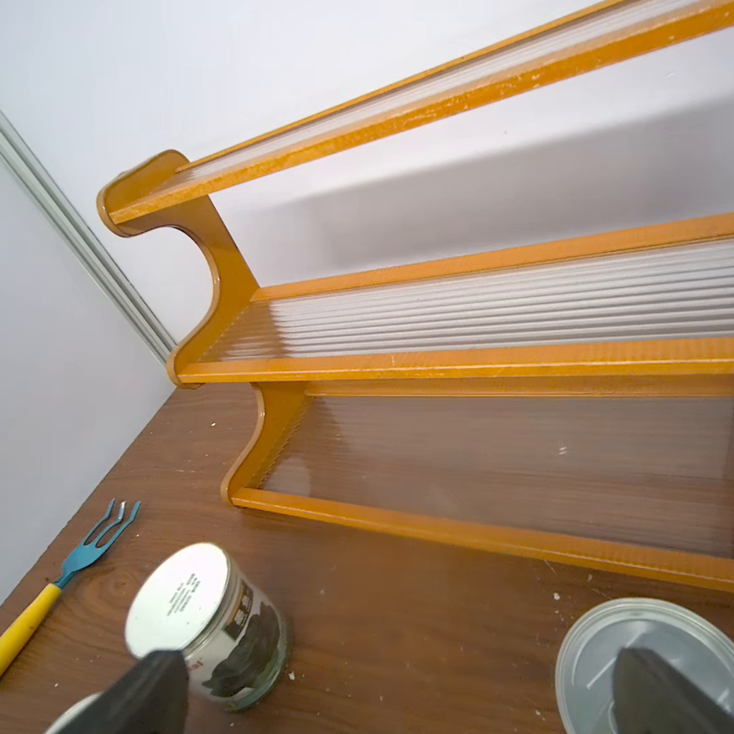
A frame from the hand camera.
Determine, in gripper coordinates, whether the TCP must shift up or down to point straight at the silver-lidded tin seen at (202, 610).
down

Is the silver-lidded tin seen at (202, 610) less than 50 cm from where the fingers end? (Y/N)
Y

